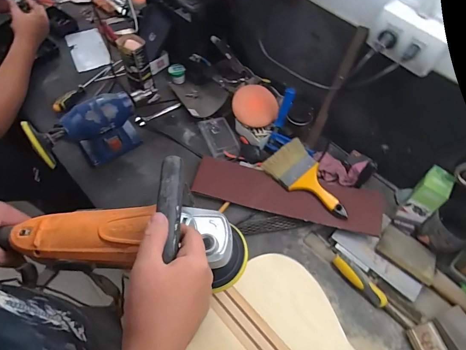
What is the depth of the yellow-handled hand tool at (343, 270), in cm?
66.3
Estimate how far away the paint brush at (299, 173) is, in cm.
73.1
